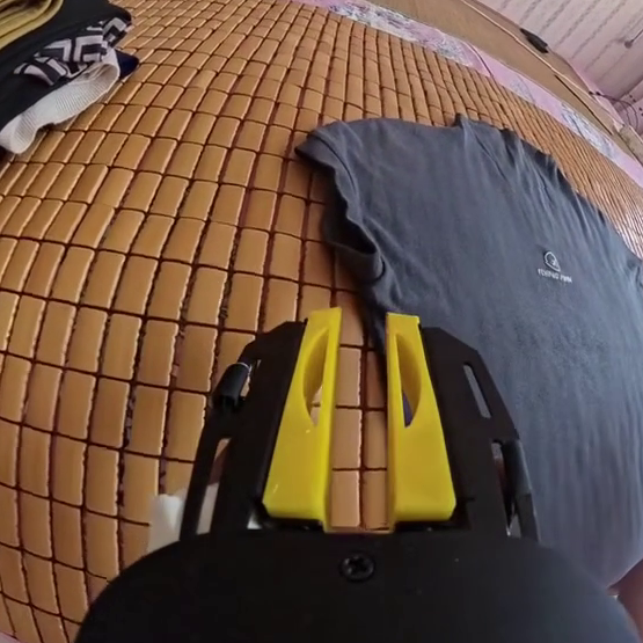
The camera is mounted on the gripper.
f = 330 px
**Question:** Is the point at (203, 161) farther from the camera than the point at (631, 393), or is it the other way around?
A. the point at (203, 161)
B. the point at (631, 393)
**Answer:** B. the point at (631, 393)

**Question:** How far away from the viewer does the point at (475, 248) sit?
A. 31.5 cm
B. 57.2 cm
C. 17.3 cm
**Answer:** A. 31.5 cm

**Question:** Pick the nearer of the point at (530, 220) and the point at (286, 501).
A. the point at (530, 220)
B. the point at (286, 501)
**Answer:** B. the point at (286, 501)

